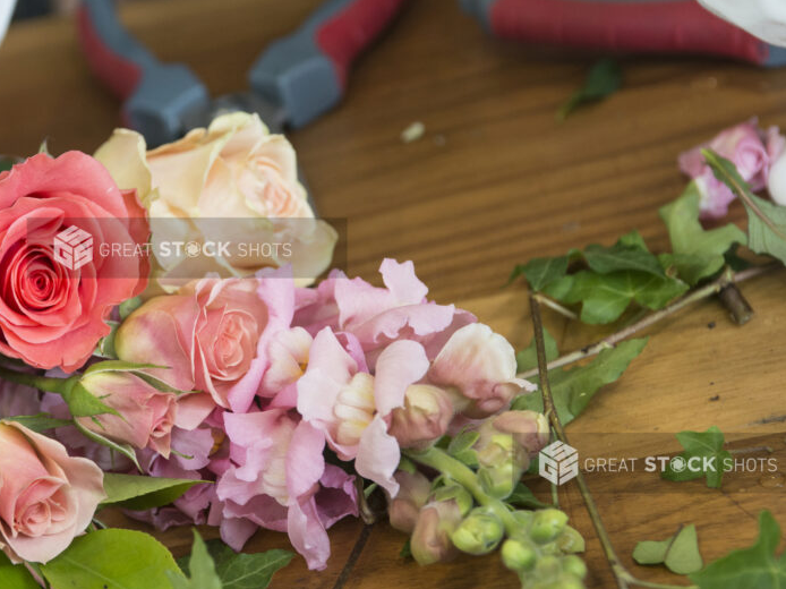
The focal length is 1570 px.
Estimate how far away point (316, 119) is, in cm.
66.8
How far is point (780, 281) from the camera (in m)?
0.509
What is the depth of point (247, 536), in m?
0.472
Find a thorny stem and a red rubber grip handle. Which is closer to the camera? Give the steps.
Thorny stem: at (579, 479), depth ≈ 45.7 cm
Red rubber grip handle: at (621, 25), depth ≈ 62.7 cm
Comparison: 45.7 < 62.7
Closer to the camera: thorny stem
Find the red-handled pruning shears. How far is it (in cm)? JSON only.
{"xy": [276, 68], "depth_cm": 65.2}
